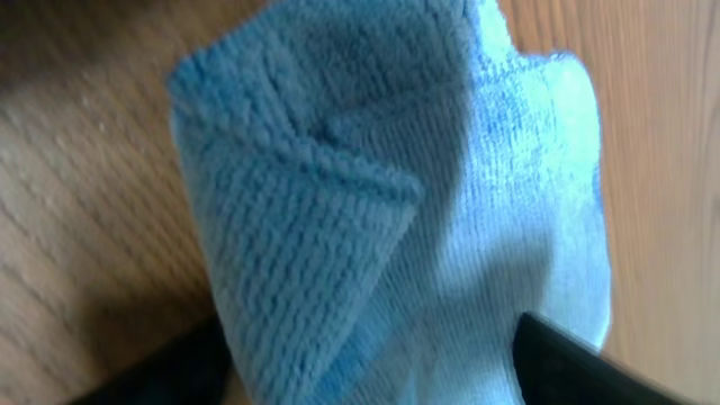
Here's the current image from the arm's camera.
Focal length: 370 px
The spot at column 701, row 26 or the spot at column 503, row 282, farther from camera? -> spot at column 701, row 26
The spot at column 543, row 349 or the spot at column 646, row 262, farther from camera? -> spot at column 646, row 262
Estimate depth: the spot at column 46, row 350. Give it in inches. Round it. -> 3
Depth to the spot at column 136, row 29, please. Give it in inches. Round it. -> 3
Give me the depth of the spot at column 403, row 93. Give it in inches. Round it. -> 3
